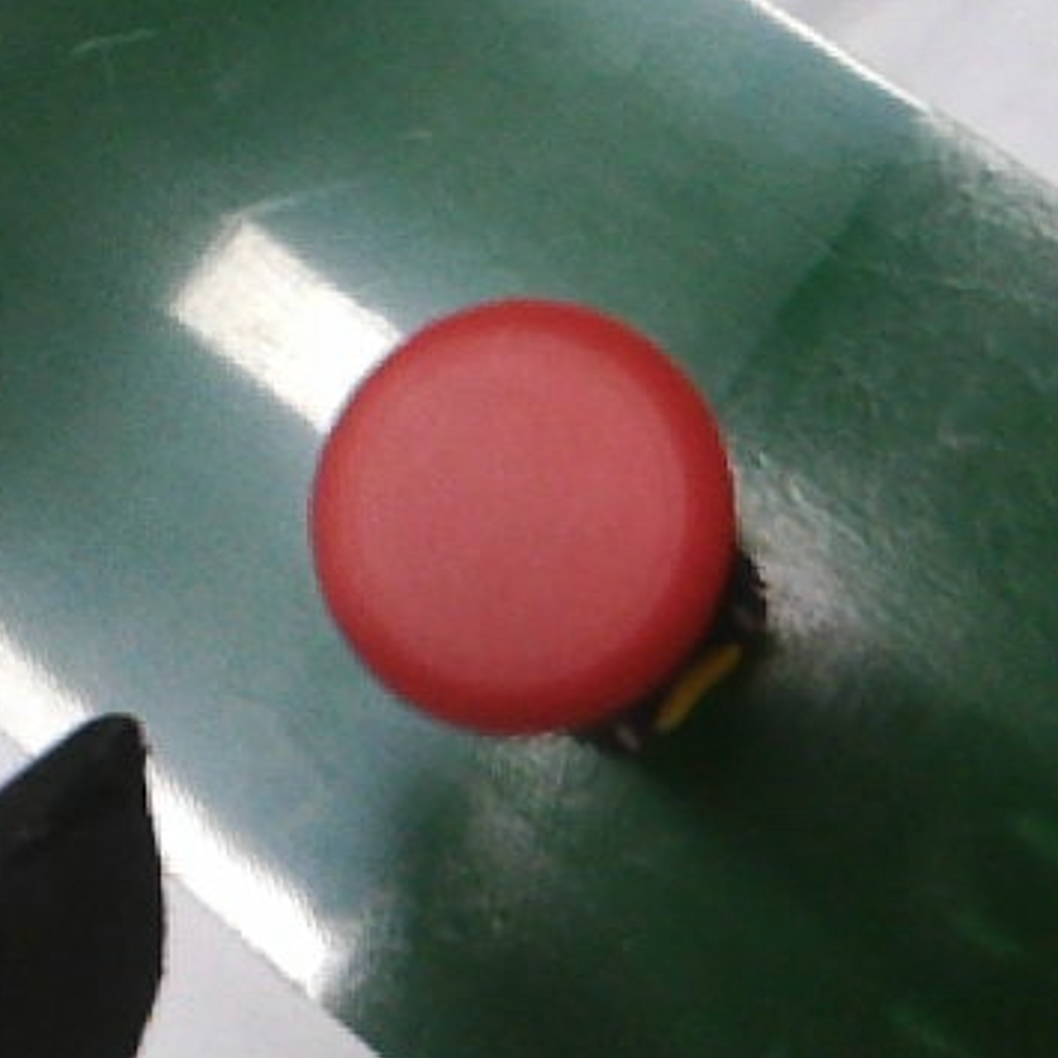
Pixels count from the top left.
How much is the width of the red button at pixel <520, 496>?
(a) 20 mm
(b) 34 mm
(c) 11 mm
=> (b)
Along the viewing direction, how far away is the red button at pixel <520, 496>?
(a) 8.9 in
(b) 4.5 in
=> (b)
